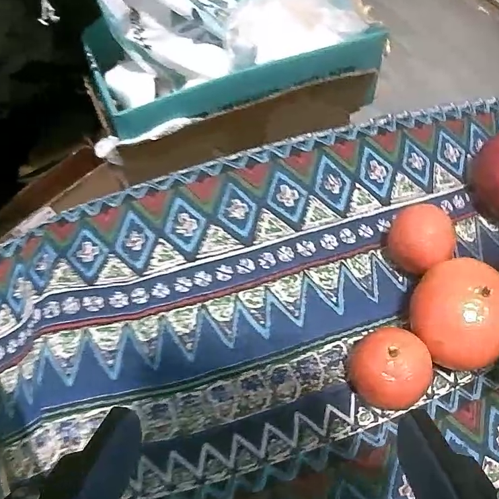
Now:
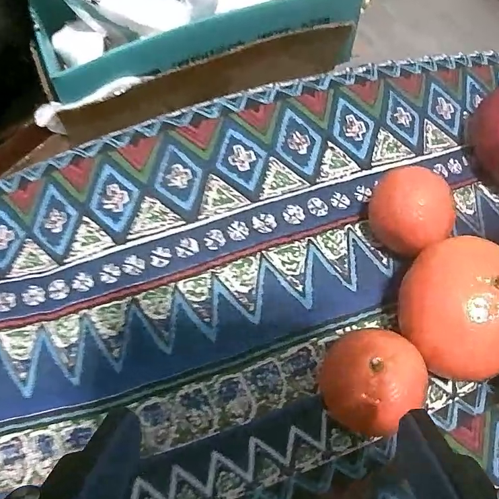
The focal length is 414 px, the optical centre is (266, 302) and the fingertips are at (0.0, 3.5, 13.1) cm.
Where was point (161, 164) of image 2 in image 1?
[223, 199]
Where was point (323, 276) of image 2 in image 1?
[352, 290]
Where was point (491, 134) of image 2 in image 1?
[488, 175]
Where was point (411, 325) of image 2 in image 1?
[419, 326]
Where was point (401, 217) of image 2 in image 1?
[412, 244]
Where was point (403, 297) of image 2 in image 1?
[413, 306]
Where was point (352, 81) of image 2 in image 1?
[375, 132]
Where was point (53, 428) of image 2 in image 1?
[136, 403]
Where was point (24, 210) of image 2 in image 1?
[107, 231]
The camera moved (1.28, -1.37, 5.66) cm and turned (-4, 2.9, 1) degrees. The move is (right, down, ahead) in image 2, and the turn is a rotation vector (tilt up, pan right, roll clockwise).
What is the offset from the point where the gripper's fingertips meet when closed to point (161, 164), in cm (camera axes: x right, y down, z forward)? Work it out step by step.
Match in image 1: (223, 199)
Lens distortion: too large to triangulate
Depth by eye ≈ 21.4 cm
Right of the camera ≈ -5.8 cm
Down from the camera ≈ -7.6 cm
Offset = (right, down, depth) − fingertips = (-5.8, -7.6, 21.4) − (0.0, 3.5, 13.1) = (-5.8, -11.1, 8.3) cm
Between the fingers? no
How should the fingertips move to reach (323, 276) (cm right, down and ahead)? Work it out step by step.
Match in image 1: (352, 290)
Lens distortion: small
Corrected for the turn = (352, 290) rotated by (4, -2.9, -1) degrees = (330, 260)
Parallax in y = 260 − 276 = -16 px
Pixels from centre = 260 − 302 = -42 px
Depth = (focal length × move down − pixels from centre × move ahead) / parallax = (414 × (-1.37) − (-42) × 5.66) / (-16) = (-567.18 − (-237.72)) / (-16) = -329.46 / (-16) = 20.6 cm
Right of the camera = (x − centre x) × depth / focal length = (323 − 266) × 20.6 / 414 = 2.8 cm
Down from the camera = (y − centre y) × depth / focal length = (276 − 302) × 20.6 / 414 = -1.3 cm
Offset = (right, down, depth) − fingertips = (2.8, -1.3, 20.6) − (0.0, 3.5, 13.1) = (2.8, -4.8, 7.5) cm
Between the fingers? no
